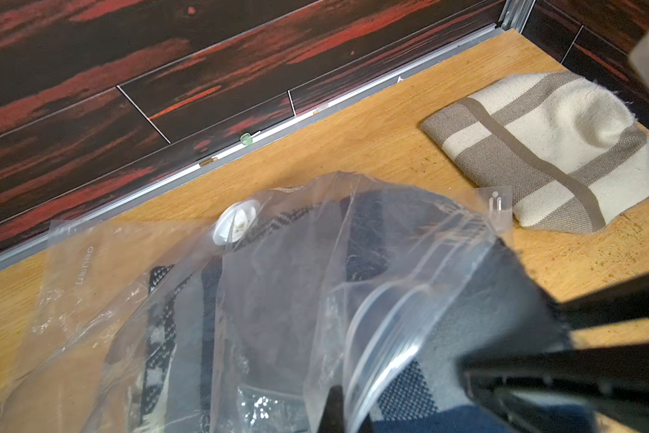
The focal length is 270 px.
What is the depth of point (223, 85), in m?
0.42
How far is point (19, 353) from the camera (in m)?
0.39
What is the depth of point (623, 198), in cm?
37.1
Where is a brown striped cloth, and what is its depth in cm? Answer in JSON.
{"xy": [543, 133], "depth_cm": 41.4}
